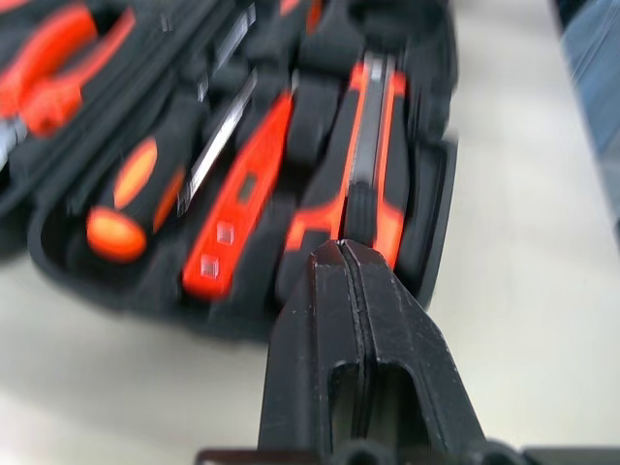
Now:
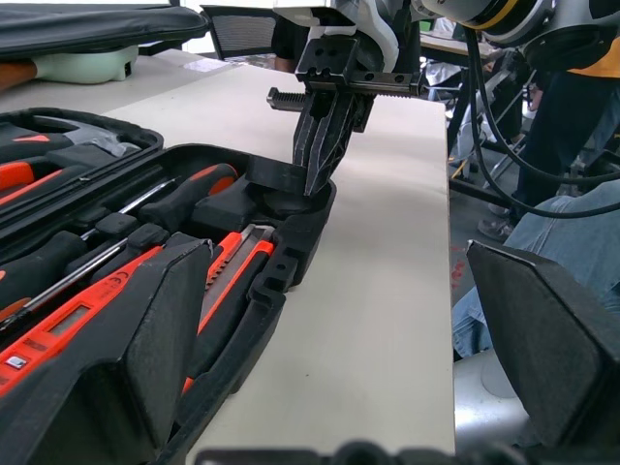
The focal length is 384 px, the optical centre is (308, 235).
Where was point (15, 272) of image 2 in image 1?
[165, 145]
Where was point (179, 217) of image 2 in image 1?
[287, 60]
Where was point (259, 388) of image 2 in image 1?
hidden
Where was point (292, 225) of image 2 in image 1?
[417, 53]
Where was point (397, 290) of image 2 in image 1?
[531, 118]
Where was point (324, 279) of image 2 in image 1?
[453, 115]
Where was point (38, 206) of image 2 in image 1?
[140, 67]
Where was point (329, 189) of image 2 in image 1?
[446, 4]
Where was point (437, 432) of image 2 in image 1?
[608, 254]
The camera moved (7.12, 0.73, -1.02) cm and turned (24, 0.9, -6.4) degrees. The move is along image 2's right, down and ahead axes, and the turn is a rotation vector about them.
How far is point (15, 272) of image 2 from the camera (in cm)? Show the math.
In image 1: (165, 145)
Lens distortion: small
With the camera's turn undone = (165, 145) rotated by (-24, -0.9, 6.4) degrees = (162, 292)
Shift in x = 162 - 15 = 147 px
Pixels from centre = 162 - 308 = -146 px
Depth = (focal length * move right - pixels from centre * move ahead) / shift = (384 * 7.12 - (-146) * (-1.02)) / 147 = (2734.08 - 148.92) / 147 = 2585.16 / 147 = 17.6 cm
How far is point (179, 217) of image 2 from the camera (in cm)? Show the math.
In image 1: (287, 60)
Lens distortion: small
With the camera's turn undone = (287, 60) rotated by (-24, -0.9, 6.4) degrees = (292, 230)
Shift in x = 292 - 179 = 113 px
Pixels from centre = 292 - 308 = -16 px
Depth = (focal length * move right - pixels from centre * move ahead) / shift = (384 * 7.12 - (-16) * (-1.02)) / 113 = (2734.08 - 16.32) / 113 = 2717.76 / 113 = 24.1 cm
